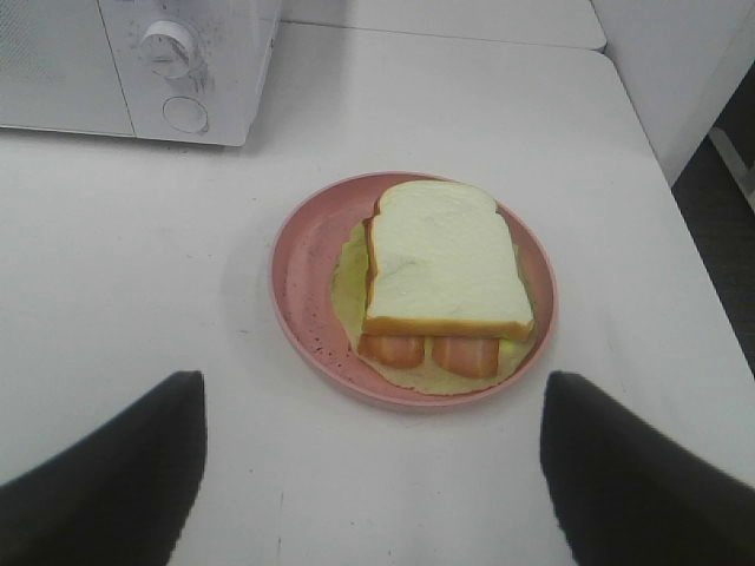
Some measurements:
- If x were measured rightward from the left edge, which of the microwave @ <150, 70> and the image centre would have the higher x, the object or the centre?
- The centre.
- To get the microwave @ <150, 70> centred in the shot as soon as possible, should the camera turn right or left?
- Left.
